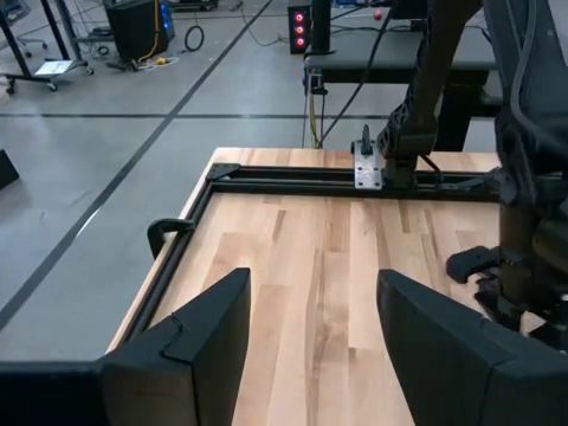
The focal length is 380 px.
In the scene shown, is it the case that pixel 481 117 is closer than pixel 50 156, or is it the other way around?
pixel 481 117

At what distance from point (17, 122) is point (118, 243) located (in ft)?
6.762

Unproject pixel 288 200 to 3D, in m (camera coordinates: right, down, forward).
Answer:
(0.008, -0.024, 0.733)

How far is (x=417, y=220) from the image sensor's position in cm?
66.8

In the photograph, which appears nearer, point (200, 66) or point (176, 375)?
point (176, 375)

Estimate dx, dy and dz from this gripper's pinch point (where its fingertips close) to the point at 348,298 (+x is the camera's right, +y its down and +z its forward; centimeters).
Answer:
(8.3, 10.2, 43.7)

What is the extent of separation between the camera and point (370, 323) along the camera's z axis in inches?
20.10

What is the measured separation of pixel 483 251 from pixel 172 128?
2768mm

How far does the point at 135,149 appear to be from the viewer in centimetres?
267.4

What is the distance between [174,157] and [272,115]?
0.872m

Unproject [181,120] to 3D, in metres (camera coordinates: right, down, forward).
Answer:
(-0.809, -0.732, 3.016)

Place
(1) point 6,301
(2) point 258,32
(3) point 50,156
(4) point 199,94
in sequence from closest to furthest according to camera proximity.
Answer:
(1) point 6,301 < (3) point 50,156 < (4) point 199,94 < (2) point 258,32

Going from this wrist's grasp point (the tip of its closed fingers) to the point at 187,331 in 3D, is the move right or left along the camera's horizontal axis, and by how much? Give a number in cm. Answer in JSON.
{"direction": "left", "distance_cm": 2.6}

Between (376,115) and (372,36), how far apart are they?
1878 mm

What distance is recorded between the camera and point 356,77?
0.936 metres

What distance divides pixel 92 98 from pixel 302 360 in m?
3.674

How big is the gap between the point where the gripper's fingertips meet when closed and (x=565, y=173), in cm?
30.6

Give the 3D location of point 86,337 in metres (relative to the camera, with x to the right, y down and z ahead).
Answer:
(-0.780, 0.494, 1.490)

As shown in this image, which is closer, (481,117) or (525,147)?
(525,147)

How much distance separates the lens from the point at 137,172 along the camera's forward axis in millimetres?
2446

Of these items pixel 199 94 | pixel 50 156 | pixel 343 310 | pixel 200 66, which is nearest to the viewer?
pixel 343 310

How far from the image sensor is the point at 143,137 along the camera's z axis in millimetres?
2813

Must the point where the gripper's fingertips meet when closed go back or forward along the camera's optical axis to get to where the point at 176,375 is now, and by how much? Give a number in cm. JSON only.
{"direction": "back", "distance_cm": 5.6}

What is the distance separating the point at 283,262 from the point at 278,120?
7.999ft

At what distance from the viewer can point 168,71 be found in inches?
153.33

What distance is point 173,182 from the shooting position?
7.625ft

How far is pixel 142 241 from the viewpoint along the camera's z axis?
1.916 meters
